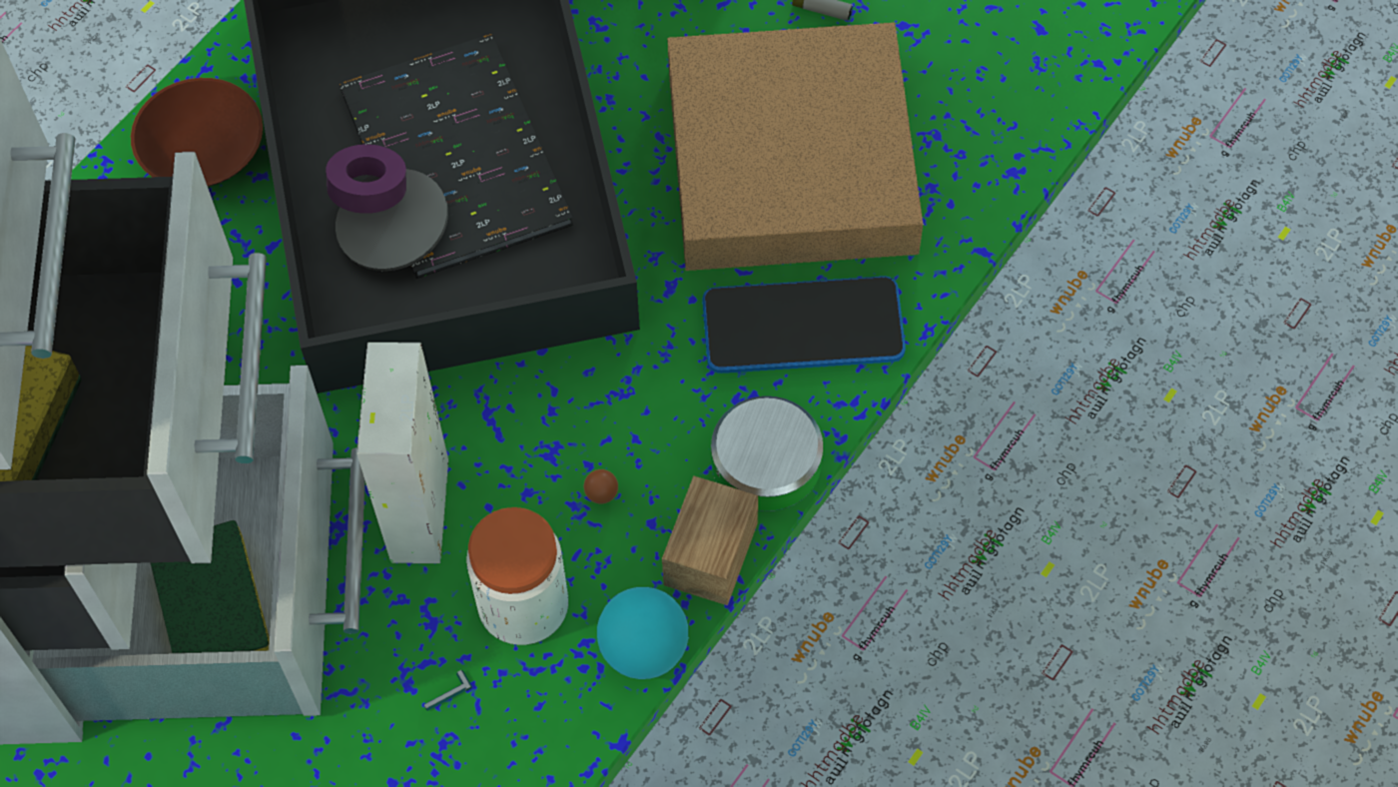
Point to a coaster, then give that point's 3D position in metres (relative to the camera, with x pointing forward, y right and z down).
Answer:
(395, 227), at (1.905, -0.244, -0.134)

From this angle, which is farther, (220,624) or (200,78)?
(200,78)

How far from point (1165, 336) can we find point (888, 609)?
0.499 meters

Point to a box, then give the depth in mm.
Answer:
(403, 451), 1625 mm

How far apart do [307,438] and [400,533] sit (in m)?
0.102

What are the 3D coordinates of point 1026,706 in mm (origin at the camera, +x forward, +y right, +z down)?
(2657, 367, 351)

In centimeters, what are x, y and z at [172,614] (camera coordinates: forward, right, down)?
(173.4, -38.5, 16.2)

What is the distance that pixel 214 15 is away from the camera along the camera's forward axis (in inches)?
122.44

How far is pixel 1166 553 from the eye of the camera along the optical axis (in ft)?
8.992

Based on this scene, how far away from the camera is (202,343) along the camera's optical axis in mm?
1471

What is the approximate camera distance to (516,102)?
6.455 ft

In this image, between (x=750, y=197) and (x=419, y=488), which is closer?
(x=419, y=488)

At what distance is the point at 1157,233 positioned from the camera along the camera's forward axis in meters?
2.941

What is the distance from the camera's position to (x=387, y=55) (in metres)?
2.005

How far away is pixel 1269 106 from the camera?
3026 mm

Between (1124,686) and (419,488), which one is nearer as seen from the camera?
(419,488)

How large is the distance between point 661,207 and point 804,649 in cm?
88.8

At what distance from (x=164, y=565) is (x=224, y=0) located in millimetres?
1531

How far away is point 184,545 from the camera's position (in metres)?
1.454
